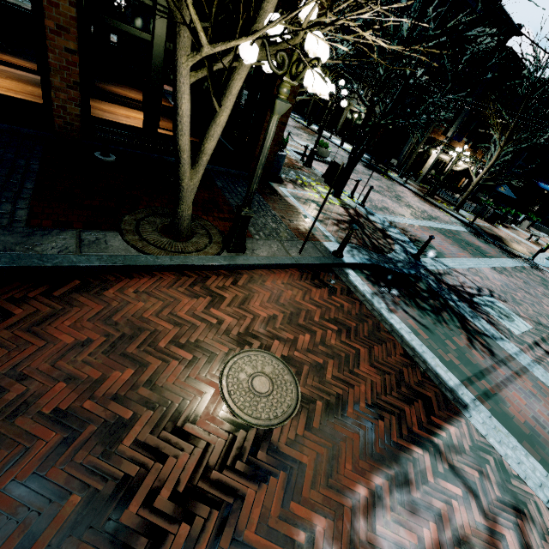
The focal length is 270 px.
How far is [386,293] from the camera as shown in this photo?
639cm

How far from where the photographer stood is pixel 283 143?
9617 millimetres

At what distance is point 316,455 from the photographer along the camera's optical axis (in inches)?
118

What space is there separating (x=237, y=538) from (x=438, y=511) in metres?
2.24

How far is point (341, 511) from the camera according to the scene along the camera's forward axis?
265cm

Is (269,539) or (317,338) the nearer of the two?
(269,539)

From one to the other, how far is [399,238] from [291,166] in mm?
5716

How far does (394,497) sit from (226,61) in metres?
5.62

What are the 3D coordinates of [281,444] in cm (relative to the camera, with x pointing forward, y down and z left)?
(294, 182, -8)

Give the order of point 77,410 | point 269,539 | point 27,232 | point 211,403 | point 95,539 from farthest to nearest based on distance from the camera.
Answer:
1. point 27,232
2. point 211,403
3. point 77,410
4. point 269,539
5. point 95,539

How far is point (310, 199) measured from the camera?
31.5 feet

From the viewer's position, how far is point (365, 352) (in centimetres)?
455

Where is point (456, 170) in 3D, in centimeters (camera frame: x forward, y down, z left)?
(2342, -889, -1555)

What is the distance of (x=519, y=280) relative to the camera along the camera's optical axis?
37.1ft

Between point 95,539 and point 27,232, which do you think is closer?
point 95,539

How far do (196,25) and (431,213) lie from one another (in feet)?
54.4

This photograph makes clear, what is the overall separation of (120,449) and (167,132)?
10.1m

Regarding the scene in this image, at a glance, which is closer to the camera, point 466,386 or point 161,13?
point 466,386

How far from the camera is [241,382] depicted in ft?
10.9

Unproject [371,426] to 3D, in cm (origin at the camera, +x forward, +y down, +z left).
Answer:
(350, 194, -123)

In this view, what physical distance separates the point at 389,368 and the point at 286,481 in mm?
2531

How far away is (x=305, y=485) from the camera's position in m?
2.71

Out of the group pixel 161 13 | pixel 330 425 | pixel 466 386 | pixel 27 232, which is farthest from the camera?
pixel 161 13
